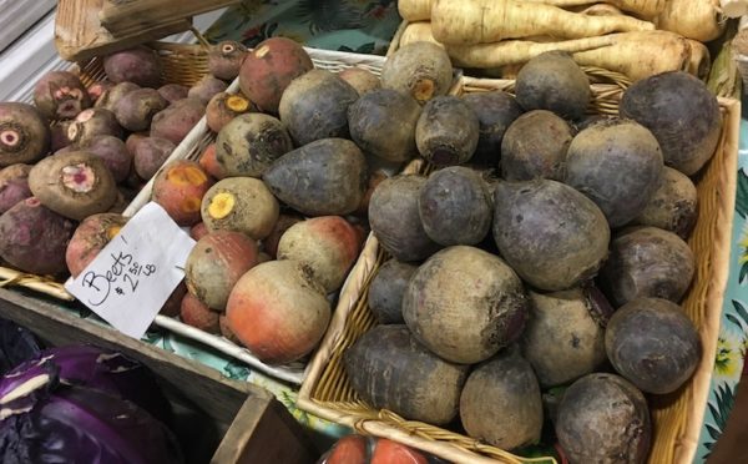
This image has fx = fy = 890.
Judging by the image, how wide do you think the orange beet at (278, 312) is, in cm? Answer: roughly 7.6cm
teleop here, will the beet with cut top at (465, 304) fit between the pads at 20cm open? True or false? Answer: True
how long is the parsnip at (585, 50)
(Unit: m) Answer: My estimate is 0.260m.
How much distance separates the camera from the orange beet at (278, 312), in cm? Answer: About 66.8cm.
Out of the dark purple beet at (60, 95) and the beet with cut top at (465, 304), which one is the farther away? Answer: It would be the dark purple beet.
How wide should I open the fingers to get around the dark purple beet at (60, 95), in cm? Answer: Maybe 5.9cm.
